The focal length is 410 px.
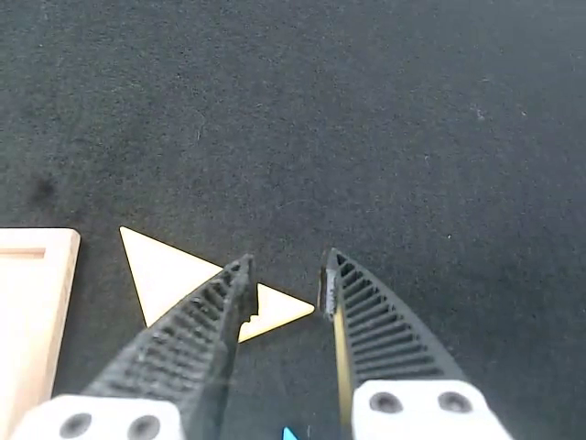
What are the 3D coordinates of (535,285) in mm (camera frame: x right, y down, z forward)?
(121, 35, 205)

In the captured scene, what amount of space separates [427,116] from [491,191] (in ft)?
0.186

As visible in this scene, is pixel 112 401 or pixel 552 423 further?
pixel 552 423

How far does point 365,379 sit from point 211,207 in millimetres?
141

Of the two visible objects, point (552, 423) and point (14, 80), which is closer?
point (552, 423)

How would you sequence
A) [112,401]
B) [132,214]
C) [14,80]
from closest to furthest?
1. [112,401]
2. [132,214]
3. [14,80]

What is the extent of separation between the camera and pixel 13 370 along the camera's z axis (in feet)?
0.554

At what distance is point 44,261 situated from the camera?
0.189 m

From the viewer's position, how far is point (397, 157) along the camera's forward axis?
0.233m

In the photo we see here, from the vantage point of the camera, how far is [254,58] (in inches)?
10.14

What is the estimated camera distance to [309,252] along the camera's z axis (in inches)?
8.02

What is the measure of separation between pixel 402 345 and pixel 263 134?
0.533 ft

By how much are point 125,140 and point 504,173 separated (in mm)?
209

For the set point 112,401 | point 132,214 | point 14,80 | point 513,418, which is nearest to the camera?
point 112,401

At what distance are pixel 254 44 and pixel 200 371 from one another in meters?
0.225

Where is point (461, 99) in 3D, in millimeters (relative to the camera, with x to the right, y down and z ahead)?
(107, -70, 255)

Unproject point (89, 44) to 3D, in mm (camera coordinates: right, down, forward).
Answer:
(-120, -103, 253)

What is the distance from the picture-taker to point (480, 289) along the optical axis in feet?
0.662

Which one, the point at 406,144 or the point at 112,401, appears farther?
the point at 406,144

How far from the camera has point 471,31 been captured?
0.928 ft

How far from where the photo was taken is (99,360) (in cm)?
17.5

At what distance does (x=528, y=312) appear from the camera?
0.199 metres

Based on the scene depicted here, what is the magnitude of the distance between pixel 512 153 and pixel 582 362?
0.115m
